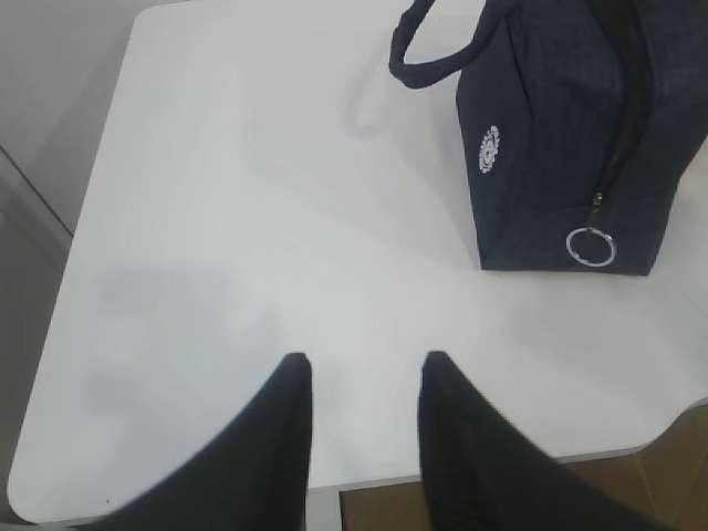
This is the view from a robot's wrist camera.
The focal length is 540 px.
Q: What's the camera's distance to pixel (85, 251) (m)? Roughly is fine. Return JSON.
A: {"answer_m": 0.45}
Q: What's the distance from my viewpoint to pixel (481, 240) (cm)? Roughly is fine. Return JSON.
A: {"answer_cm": 40}
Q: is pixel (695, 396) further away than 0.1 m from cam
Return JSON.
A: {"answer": true}
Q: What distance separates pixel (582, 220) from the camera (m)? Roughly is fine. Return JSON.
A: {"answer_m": 0.35}
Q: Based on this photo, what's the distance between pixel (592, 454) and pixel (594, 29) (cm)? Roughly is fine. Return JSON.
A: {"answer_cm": 24}
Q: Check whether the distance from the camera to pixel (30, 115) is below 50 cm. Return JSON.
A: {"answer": false}
